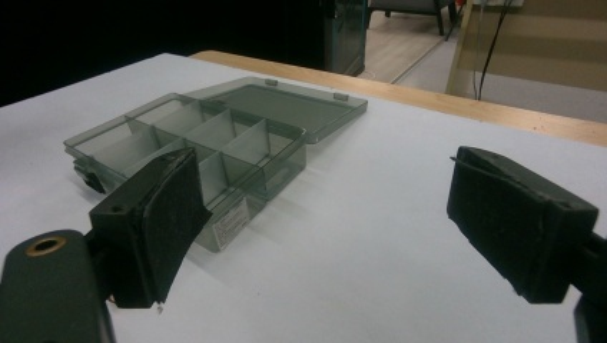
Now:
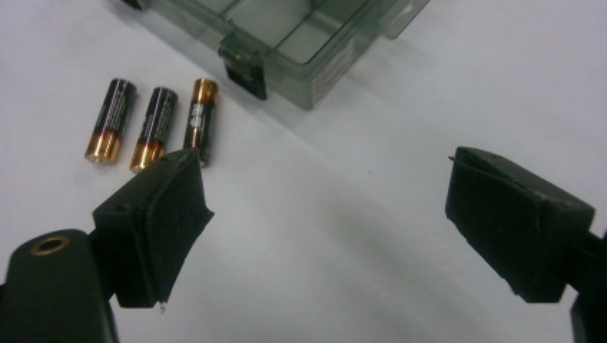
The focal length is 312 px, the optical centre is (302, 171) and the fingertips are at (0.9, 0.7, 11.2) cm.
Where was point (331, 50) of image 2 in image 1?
[227, 206]
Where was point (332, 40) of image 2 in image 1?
[227, 199]
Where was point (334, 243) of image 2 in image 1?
out of view
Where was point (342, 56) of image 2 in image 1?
[239, 211]
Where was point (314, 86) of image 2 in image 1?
[215, 231]
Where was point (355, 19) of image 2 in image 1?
[242, 186]
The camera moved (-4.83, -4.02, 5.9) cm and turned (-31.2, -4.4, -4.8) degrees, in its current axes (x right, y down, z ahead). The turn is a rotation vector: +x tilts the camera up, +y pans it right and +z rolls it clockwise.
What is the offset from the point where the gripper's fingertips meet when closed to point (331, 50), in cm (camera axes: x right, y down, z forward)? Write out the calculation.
Match in image 1: (227, 206)
Lens distortion: small
With the camera's turn undone = (227, 206) rotated by (31.2, 4.4, 4.8) degrees = (251, 22)
Parallax in x = 251 − 331 = -80 px
Pixels from centre = 251 − 302 = -51 px
Depth = (focal length × move right − pixels from centre × move ahead) ÷ parallax = (312 × (-4.83) − (-51) × 5.9) ÷ (-80) = (-1506.96 − (-300.9)) ÷ (-80) = -1206.06 ÷ (-80) = 15.1 cm
Right of the camera = (x − centre x) × depth ÷ focal length = (331 − 302) × 15.1 ÷ 312 = 1.4 cm
Down from the camera = (y − centre y) × depth ÷ focal length = (50 − 171) × 15.1 ÷ 312 = -5.9 cm
From the fingertips = (right, down, depth) − fingertips = (1.4, -5.9, 15.1) − (0.9, 0.7, 11.2) = (0.5, -6.6, 3.9) cm
Is that point where the fingertips would close? no
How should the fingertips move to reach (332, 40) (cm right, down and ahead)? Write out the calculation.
Match in image 1: (227, 199)
Lens distortion: small
With the camera's turn undone = (227, 199) rotated by (31.2, 4.4, 4.8) degrees = (251, 13)
Parallax in x = 251 − 332 = -81 px
Pixels from centre = 251 − 302 = -51 px
Depth = (focal length × move right − pixels from centre × move ahead) ÷ parallax = (312 × (-4.83) − (-51) × 5.9) ÷ (-81) = (-1506.96 − (-300.9)) ÷ (-81) = -1206.06 ÷ (-81) = 14.9 cm
Right of the camera = (x − centre x) × depth ÷ focal length = (332 − 302) × 14.9 ÷ 312 = 1.4 cm
Down from the camera = (y − centre y) × depth ÷ focal length = (40 − 171) × 14.9 ÷ 312 = -6.3 cm
From the fingertips = (right, down, depth) − fingertips = (1.4, -6.3, 14.9) − (0.9, 0.7, 11.2) = (0.5, -7.0, 3.7) cm
Is that point where the fingertips would close? no
